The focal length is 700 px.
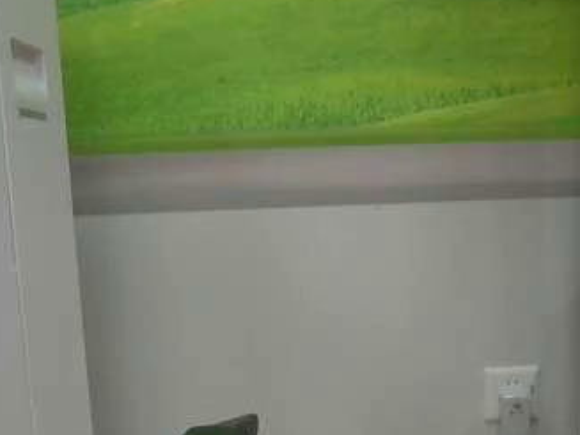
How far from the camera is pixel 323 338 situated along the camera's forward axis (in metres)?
1.034

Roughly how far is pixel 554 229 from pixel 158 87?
603mm

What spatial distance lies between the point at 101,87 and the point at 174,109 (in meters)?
0.103

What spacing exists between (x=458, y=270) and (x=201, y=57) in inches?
18.70

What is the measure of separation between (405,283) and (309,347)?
0.171 metres

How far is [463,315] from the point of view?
3.329 feet

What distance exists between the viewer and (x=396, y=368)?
102.9 cm

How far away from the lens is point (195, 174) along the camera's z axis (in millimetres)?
1028

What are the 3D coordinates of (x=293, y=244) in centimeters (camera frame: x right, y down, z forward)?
(0.7, 4.0, 102.6)

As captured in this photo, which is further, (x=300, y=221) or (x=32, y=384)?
(x=300, y=221)

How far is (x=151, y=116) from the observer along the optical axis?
102.7 cm

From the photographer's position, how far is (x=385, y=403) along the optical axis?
3.394 feet

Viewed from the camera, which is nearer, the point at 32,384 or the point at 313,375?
the point at 32,384

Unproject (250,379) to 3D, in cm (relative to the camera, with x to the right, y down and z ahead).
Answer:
(-5.7, 24.2, 104.7)

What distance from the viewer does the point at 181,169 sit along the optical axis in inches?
40.53

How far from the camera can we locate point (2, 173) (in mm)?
665

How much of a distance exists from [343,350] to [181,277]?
0.259m

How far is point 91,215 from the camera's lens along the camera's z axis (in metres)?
1.043

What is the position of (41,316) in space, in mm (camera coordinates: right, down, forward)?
(-243, 100, 726)

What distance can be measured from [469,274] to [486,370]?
0.151 metres
